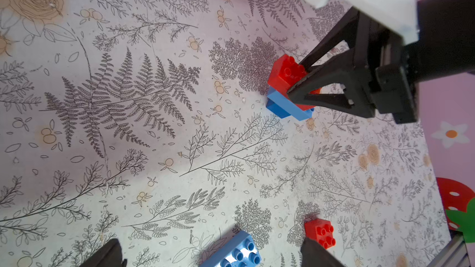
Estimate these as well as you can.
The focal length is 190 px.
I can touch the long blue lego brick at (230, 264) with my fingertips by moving 2cm to the right, 11cm down and 6cm forward.
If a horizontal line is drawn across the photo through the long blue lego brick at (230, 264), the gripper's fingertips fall above it.
